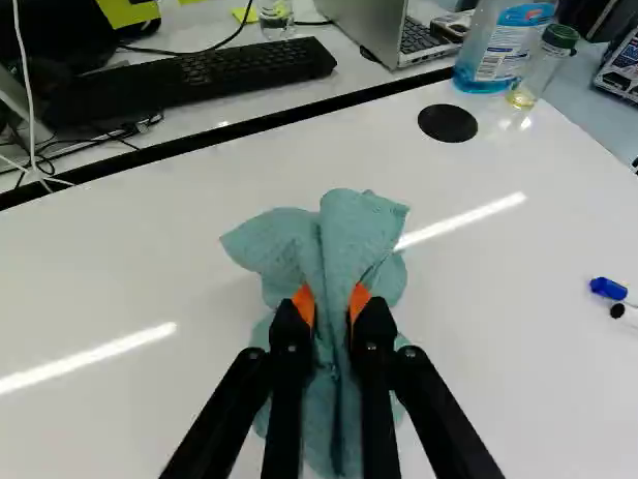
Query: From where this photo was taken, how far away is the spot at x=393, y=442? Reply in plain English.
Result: Looks like 8.2 centimeters.
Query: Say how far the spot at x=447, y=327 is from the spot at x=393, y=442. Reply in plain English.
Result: About 17.5 centimeters.
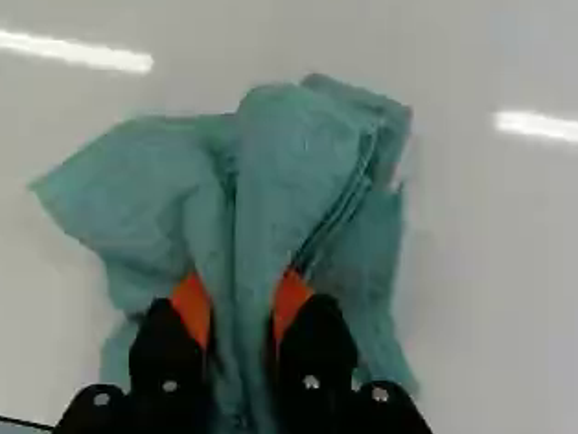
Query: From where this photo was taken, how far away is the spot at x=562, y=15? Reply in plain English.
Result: Looks like 23.1 centimeters.
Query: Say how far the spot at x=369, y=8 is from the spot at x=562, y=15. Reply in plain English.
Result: About 9.6 centimeters.
